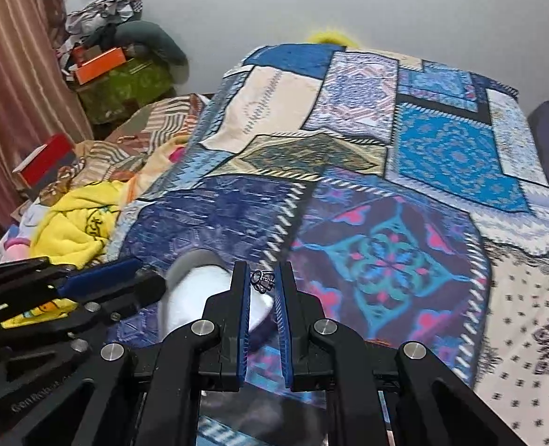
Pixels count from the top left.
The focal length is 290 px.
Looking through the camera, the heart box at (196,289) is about 24 centimetres away.
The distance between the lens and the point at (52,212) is 45 centimetres.
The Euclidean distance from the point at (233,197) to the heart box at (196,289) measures 12 centimetres.
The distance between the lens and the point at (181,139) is 67 centimetres.
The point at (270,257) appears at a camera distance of 28 centimetres.
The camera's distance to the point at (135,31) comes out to 117 centimetres.
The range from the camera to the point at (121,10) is 111 centimetres.
